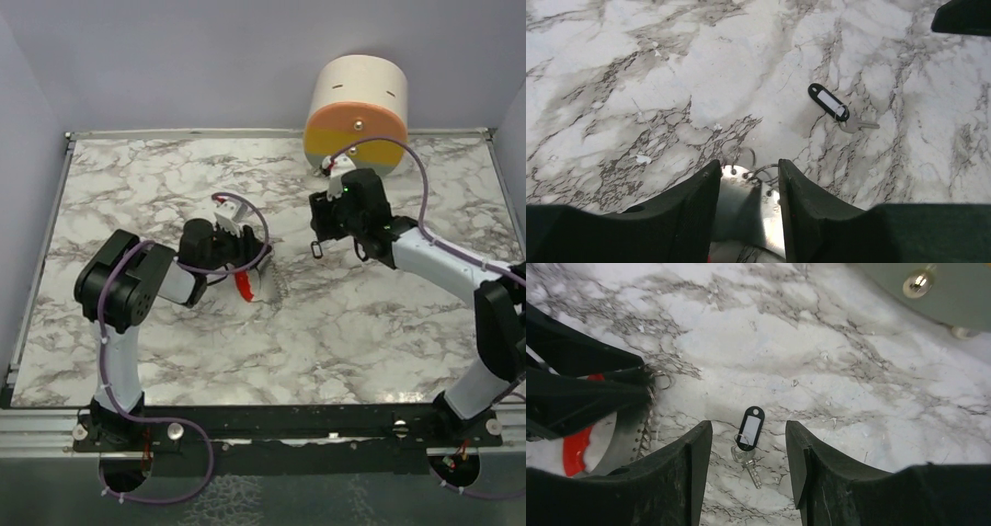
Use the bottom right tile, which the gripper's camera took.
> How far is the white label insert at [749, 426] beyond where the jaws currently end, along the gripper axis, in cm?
5.7 centimetres or so.
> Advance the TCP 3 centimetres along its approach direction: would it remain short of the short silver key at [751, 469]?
No.
